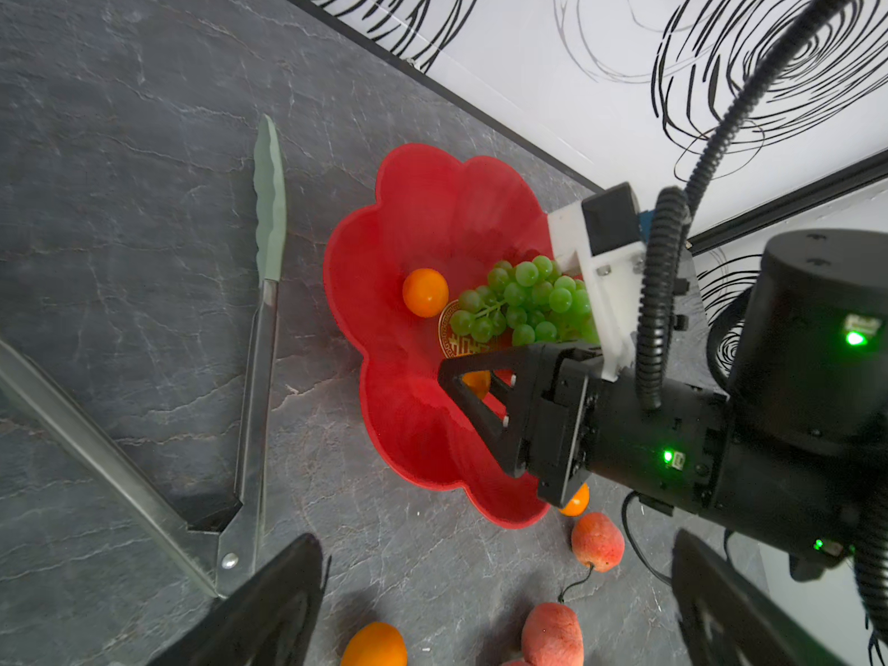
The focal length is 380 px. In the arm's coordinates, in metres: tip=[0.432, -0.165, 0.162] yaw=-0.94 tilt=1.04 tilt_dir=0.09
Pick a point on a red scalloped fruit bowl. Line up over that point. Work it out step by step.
Red scalloped fruit bowl: at (455, 216)
Spot straight below the gripper: (303, 520)
Error right in the picture ≈ 0.074 m
Error up in the picture ≈ 0.207 m
Picture right, in the arm's axes = (cos(yaw), sin(yaw)) = (cos(-0.94), sin(-0.94)) = (0.590, -0.808)
Picture up, in the arm's axes = (-sin(yaw), cos(yaw)) = (0.808, 0.590)
Move = error right × picture right + error up × picture up = 0.074 × (0.590, -0.808) + 0.207 × (0.808, 0.590) = (0.211, 0.062) m
New position = tip + move = (0.432, -0.165) + (0.211, 0.062) = (0.643, -0.103) m
Distance to move = √(0.211² + 0.062²) = 0.220 m
Already lined up (within 0.02 m)? 0.220 ≥ 0.02, so no
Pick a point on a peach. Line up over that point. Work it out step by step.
Peach: at (553, 643)
Spot straight below the gripper: (303, 520)
Error right in the picture ≈ 0.159 m
Error up in the picture ≈ -0.076 m
Picture right, in the arm's axes = (cos(yaw), sin(yaw)) = (cos(-0.94), sin(-0.94)) = (0.590, -0.808)
Picture up, in the arm's axes = (-sin(yaw), cos(yaw)) = (0.808, 0.590)
Move = error right × picture right + error up × picture up = 0.159 × (0.590, -0.808) + (-0.076) × (0.808, 0.590) = (0.032, -0.173) m
New position = tip + move = (0.432, -0.165) + (0.032, -0.173) = (0.464, -0.338) m
Distance to move = √(0.032² + (-0.173)²) = 0.176 m
Already lined up (within 0.02 m)? 0.176 ≥ 0.02, so no
